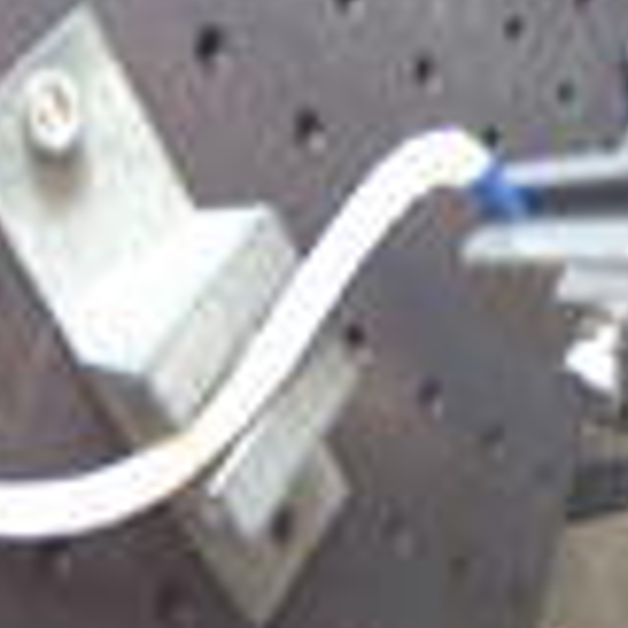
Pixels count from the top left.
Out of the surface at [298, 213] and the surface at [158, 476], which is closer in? The surface at [158, 476], I think.
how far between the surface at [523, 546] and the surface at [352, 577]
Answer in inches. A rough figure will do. My estimate is 2 inches.
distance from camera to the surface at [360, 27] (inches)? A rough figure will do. About 7 inches.
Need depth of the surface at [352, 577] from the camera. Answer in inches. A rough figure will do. 7 inches or so.
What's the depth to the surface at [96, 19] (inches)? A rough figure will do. Depth: 5 inches.
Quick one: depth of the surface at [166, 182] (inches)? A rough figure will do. 5 inches or so.
